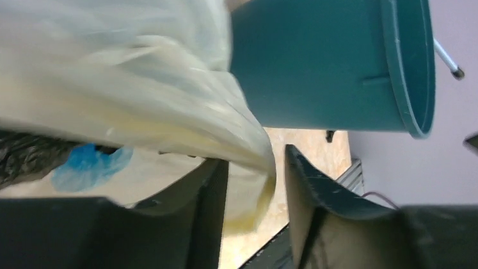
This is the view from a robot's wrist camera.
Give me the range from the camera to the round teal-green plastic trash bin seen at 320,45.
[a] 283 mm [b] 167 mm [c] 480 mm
a

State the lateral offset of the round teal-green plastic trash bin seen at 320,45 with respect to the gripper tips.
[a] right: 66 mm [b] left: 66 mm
a

